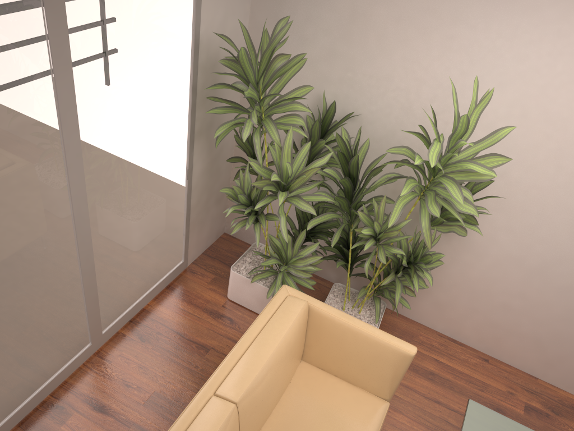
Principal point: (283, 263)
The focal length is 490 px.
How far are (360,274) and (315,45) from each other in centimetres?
157

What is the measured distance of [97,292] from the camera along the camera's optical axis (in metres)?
3.03

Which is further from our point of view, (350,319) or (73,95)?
(350,319)

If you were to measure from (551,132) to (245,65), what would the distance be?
1.79 meters

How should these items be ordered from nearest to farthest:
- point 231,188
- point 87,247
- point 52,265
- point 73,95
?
1. point 73,95
2. point 52,265
3. point 87,247
4. point 231,188

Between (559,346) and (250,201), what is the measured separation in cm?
246

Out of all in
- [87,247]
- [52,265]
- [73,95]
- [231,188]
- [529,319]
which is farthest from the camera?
[529,319]

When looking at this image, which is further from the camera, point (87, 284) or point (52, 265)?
point (87, 284)

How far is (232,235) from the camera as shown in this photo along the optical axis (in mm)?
4489

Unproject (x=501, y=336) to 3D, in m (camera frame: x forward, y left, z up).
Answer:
(3.77, -1.66, -0.55)

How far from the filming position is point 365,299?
3504mm

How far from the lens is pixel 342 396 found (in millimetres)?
2896

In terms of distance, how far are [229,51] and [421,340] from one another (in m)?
2.54

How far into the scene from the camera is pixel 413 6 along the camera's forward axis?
2.83 m

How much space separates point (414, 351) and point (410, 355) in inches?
1.2

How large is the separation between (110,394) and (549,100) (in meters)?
3.13

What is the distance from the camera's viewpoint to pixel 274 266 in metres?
3.86

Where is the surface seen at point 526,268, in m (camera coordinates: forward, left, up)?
(3.38, -1.66, -0.03)

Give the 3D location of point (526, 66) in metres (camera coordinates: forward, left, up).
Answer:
(2.74, -1.35, 1.09)

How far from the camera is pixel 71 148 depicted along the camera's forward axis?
233cm

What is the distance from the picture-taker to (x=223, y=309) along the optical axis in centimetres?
381

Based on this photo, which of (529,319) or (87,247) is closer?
(87,247)

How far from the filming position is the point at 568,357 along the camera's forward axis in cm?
361
